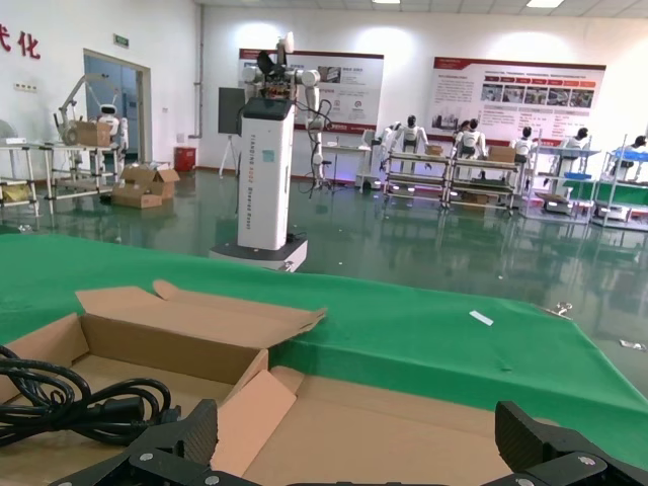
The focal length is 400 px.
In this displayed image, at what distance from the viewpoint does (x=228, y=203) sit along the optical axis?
518.5 cm

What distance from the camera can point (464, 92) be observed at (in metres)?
6.08

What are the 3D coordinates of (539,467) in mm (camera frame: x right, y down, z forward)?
(56, 59, 104)

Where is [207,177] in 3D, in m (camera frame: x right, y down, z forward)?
(-2.008, -1.144, 6.685)

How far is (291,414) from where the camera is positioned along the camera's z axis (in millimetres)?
408

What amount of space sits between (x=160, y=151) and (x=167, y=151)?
152 mm

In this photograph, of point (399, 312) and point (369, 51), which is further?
point (369, 51)

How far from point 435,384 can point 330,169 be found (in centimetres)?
620.7

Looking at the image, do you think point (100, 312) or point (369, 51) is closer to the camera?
point (100, 312)

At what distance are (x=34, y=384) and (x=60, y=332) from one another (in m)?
0.09

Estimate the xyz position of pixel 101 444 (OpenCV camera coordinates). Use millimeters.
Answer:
(-203, 181, 355)

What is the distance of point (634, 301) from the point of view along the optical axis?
3028 mm

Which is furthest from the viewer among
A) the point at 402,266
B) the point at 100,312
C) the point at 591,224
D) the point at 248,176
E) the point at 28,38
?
the point at 591,224

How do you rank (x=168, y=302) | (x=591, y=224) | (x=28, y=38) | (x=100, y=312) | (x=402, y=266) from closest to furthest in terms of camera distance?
1. (x=100, y=312)
2. (x=168, y=302)
3. (x=402, y=266)
4. (x=28, y=38)
5. (x=591, y=224)

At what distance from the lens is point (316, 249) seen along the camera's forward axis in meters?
3.66

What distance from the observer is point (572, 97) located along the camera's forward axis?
19.074 ft

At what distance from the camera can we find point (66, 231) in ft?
11.88

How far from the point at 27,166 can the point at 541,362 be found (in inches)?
203.14

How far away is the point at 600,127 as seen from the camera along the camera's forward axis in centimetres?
581.1

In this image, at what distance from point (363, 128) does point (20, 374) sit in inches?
254.27

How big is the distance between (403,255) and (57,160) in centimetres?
435.9

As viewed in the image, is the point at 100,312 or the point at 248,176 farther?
the point at 248,176

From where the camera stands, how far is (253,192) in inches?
99.14
